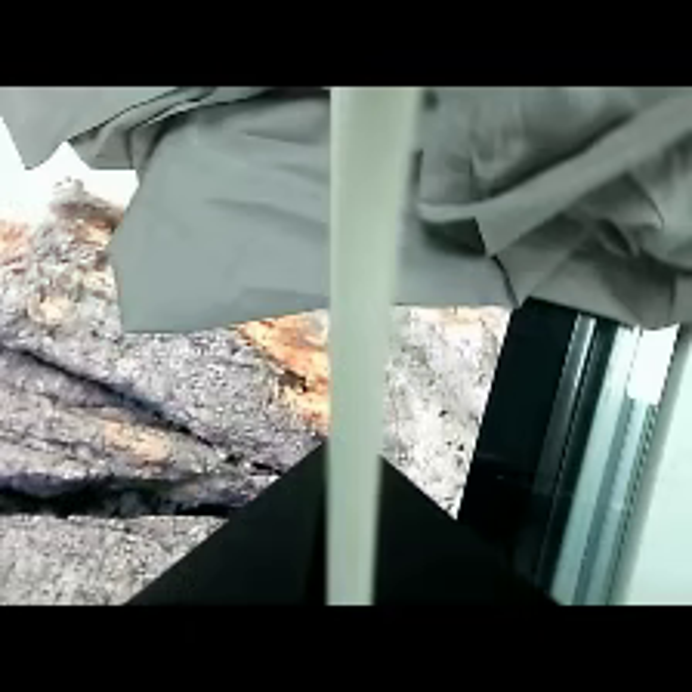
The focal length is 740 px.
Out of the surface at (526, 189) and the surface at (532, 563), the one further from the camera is the surface at (532, 563).
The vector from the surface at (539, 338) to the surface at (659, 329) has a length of 7.2 centimeters.
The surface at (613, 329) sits 46.2 centimeters from the camera.
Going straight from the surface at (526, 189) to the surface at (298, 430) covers 17.6 centimeters.
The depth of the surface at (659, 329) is 45.0 centimeters.
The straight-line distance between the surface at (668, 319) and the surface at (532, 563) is 17.0 centimeters.
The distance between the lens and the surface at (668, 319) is 44.7 centimeters.
